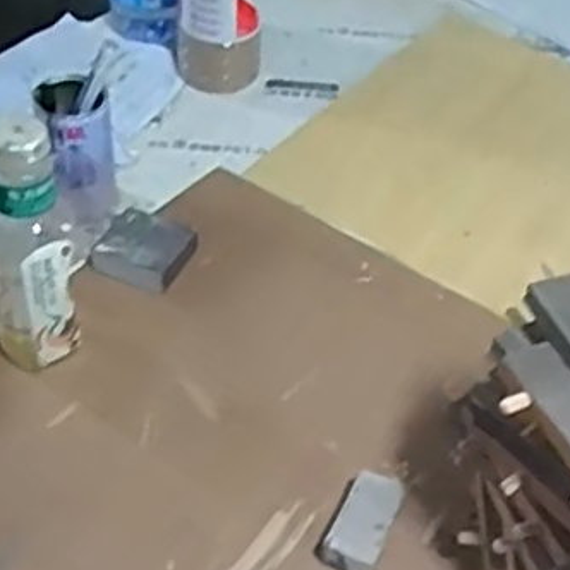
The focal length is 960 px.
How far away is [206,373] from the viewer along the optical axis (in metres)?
0.765

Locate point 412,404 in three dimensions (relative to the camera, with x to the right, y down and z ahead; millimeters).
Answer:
(101, 94, 759)

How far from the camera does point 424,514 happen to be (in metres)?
0.689

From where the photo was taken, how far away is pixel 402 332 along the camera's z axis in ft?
2.664

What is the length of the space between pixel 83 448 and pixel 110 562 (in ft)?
0.306

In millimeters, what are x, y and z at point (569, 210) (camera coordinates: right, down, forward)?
(280, -74, 941)

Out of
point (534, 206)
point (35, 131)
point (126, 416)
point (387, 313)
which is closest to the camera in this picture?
point (35, 131)

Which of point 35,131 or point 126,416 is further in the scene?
point 126,416

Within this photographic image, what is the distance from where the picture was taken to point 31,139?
0.635 meters

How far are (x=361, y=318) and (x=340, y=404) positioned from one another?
0.099 meters

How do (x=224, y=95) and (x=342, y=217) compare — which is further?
(x=224, y=95)

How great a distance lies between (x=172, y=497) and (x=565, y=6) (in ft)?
2.878

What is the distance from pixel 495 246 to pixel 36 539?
0.489m

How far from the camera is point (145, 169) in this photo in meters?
0.971

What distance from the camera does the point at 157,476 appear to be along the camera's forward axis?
0.684m

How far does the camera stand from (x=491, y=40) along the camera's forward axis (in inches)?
46.23

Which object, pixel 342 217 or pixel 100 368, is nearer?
pixel 100 368

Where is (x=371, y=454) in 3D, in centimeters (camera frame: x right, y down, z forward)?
(6.5, 12.7, 72.2)

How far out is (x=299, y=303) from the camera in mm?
834

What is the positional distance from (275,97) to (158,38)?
0.546 feet

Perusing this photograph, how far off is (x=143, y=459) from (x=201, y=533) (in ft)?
0.235

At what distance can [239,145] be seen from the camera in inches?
40.13

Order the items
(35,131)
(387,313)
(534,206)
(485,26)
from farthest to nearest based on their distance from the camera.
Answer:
(485,26) → (534,206) → (387,313) → (35,131)
